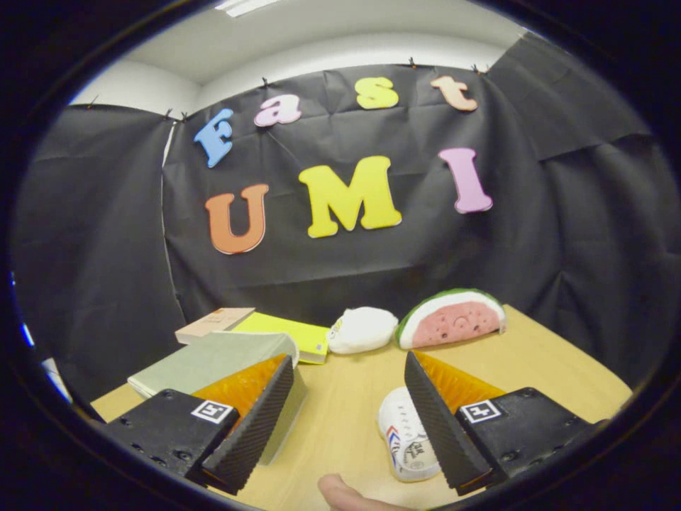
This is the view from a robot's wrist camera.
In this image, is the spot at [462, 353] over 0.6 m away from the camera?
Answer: No.
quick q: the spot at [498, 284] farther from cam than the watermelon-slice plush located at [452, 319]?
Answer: Yes.
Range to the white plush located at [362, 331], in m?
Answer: About 0.495 m.
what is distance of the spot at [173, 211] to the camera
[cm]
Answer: About 85.3 cm.
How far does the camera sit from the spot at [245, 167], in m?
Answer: About 0.817 m.
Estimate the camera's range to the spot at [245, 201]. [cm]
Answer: About 82.8 cm.
